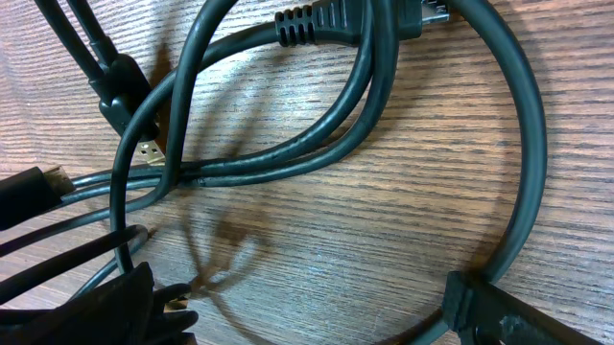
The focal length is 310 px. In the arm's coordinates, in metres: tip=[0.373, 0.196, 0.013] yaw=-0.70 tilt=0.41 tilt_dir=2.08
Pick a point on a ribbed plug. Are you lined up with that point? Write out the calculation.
Ribbed plug: at (317, 23)
Going straight down, the gripper lands at: (329, 247)
Offset right in the picture ≈ 0.000 m
Offset up in the picture ≈ 0.075 m
Picture right, in the arm's axes = (cos(yaw), sin(yaw)) = (cos(-0.70), sin(-0.70)) = (0.765, -0.644)
Picture up, in the arm's axes = (-sin(yaw), cos(yaw)) = (0.644, 0.765)
Move = offset right · picture right + offset up · picture up = 0.000 · (0.765, -0.644) + 0.075 · (0.644, 0.765) = (0.048, 0.057) m
New position = tip + move = (0.373, 0.196) + (0.048, 0.057) = (0.421, 0.253) m
Distance to move = √(0.048² + 0.057²) = 0.075 m
Lined up (within 0.02 m)? 0.075 ≥ 0.02, so no
